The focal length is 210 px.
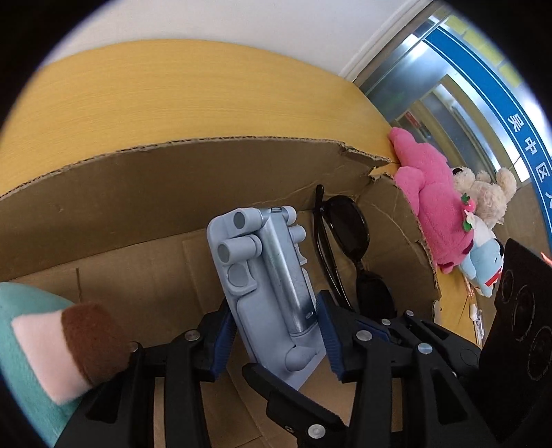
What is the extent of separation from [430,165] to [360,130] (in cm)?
16.2

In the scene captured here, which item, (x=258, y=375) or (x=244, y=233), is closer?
(x=258, y=375)

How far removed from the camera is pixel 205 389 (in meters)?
0.11

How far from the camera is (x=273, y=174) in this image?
0.13 metres

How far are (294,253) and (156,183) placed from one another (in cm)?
7.7

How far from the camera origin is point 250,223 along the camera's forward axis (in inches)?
3.60

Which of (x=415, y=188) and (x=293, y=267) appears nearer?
(x=293, y=267)

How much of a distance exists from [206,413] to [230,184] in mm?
149

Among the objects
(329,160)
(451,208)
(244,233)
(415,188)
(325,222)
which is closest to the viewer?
(244,233)

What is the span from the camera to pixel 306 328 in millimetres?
101

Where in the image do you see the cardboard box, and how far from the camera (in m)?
[145, 179], 0.084 m

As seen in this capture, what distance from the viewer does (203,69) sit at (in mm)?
240

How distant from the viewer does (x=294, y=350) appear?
9.7cm

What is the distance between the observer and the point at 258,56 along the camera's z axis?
34.0 cm

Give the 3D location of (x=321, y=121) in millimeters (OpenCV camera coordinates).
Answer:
(72, -193, 308)

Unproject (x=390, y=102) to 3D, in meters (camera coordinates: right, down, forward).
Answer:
(0.402, -0.485, 0.566)

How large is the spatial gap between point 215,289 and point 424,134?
744mm

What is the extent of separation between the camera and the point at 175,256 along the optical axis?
0.13 metres
